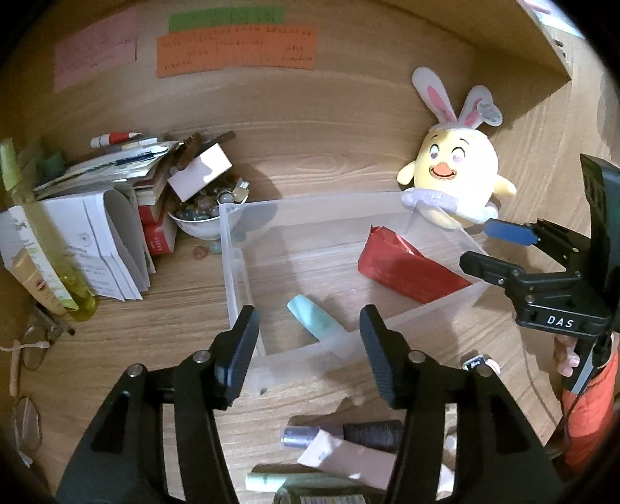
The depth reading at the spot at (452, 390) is 6 centimeters.
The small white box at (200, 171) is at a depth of 24 centimeters.
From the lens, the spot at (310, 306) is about 22 centimeters away.
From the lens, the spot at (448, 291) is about 22 centimeters away.
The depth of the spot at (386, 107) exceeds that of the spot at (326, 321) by 12 centimeters.
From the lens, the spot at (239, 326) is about 9 centimeters away.
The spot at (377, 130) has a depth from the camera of 35 centimeters.
